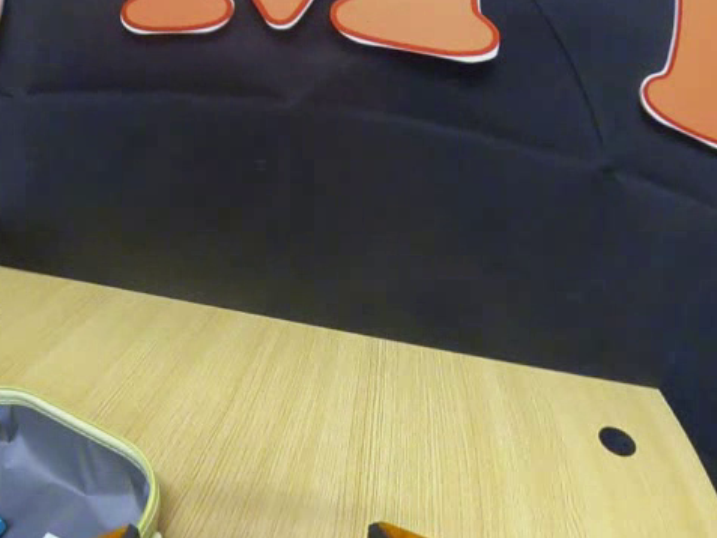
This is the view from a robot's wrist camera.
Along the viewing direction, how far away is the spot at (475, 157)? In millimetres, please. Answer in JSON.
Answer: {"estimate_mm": 455}
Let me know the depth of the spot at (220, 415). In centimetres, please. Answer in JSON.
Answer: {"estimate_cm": 43.1}
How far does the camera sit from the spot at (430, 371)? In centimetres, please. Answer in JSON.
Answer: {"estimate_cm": 56.4}
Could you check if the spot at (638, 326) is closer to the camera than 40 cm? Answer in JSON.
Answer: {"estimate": false}
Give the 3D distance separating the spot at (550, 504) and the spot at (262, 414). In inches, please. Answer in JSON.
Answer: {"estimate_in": 12.0}
